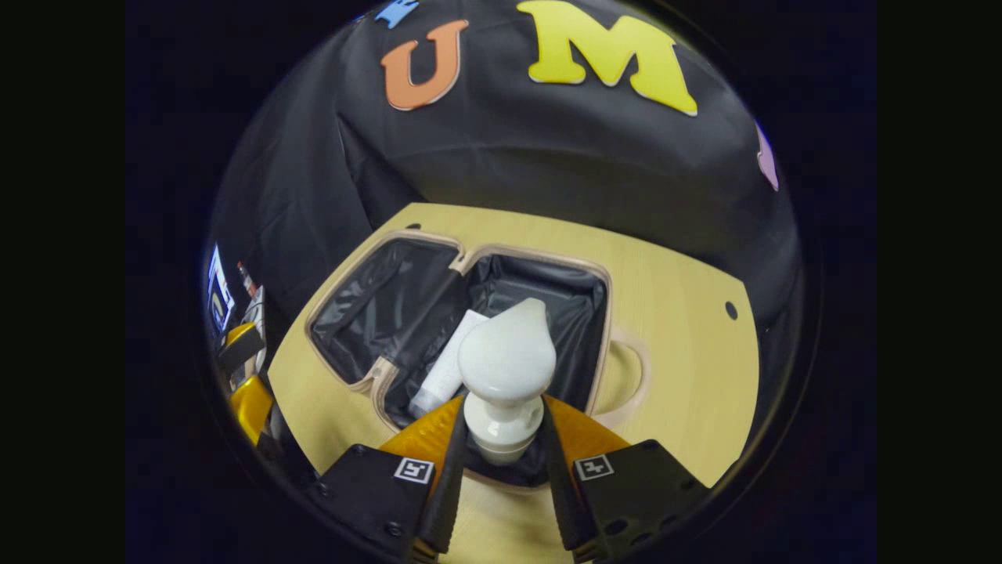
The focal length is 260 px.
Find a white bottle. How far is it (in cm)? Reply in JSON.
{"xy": [506, 349], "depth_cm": 8.8}
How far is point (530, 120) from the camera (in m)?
0.383
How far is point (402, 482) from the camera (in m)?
0.058
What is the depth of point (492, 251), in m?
0.356
